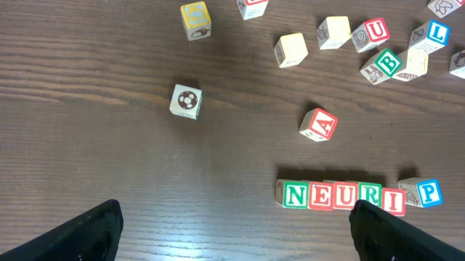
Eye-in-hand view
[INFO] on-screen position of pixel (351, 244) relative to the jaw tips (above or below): below
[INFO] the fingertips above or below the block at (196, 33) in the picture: below
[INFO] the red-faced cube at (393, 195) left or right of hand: right
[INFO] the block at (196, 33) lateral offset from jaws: 47 millimeters to the left
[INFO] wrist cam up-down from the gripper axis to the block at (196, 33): 52 millimeters up
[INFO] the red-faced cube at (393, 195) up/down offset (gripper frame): 119 millimeters down
